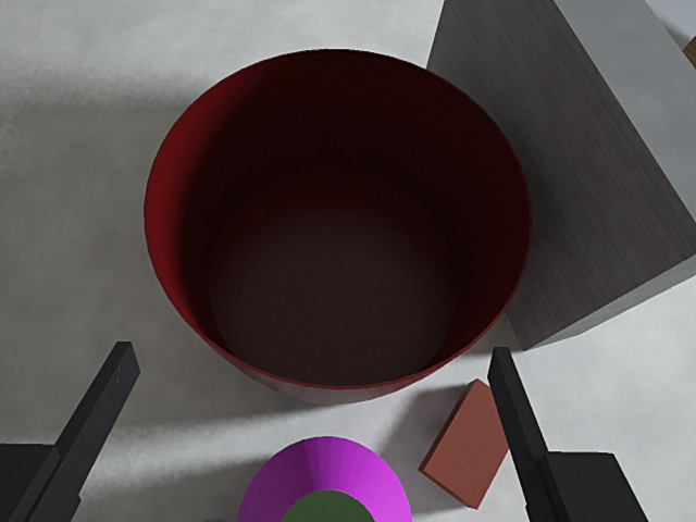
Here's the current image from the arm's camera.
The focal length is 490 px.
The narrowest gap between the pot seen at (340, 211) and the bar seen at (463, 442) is 2.5 cm.
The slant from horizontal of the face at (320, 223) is 0 degrees.
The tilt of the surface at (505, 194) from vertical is 2 degrees.
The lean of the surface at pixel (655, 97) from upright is 90 degrees.
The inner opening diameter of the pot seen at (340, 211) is 17.9 cm.
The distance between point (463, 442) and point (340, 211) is 17.0 cm.
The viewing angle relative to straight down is 23 degrees.
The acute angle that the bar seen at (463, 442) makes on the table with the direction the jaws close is 56 degrees.
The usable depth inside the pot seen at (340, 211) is 10.5 cm.
